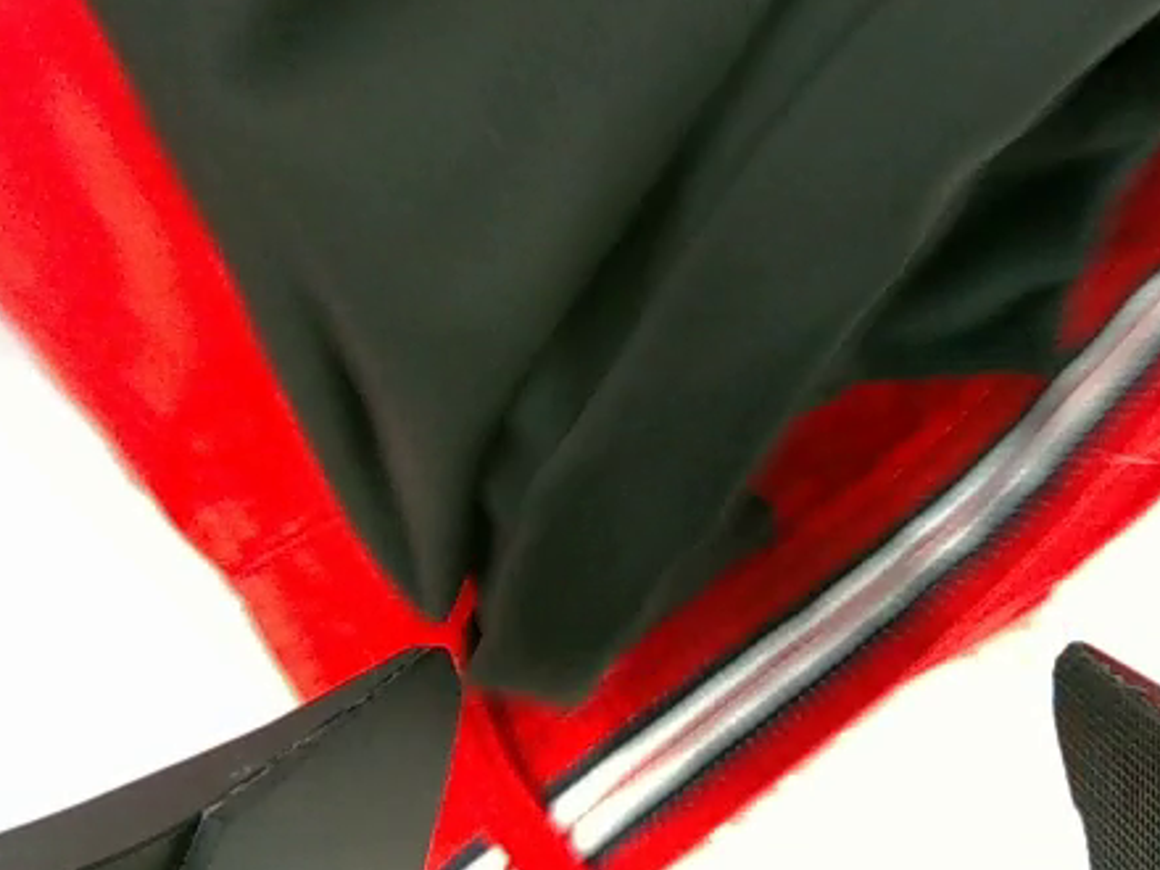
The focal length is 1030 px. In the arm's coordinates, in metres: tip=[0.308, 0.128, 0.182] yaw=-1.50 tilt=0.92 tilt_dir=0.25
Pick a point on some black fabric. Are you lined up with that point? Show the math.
Black fabric: pixel (576, 193)
Spot straight below the gripper: (800, 651)
Offset right in the picture ≈ -0.006 m
Offset up in the picture ≈ 0.054 m
Picture right, in the arm's axes = (cos(yaw), sin(yaw)) = (cos(-1.50), sin(-1.50)) = (0.071, -0.997)
Picture up, in the arm's axes = (-sin(yaw), cos(yaw)) = (0.997, 0.071)
Move = offset right × picture right + offset up × picture up = -0.006 × (0.071, -0.997) + 0.054 × (0.997, 0.071) = (0.053, 0.010) m
Target = tip + move = (0.308, 0.128) + (0.053, 0.010) = (0.361, 0.138) m
Distance to move = √(0.053² + 0.010²) = 0.054 m
Lined up (within 0.02 m)? 0.054 ≥ 0.02, so no
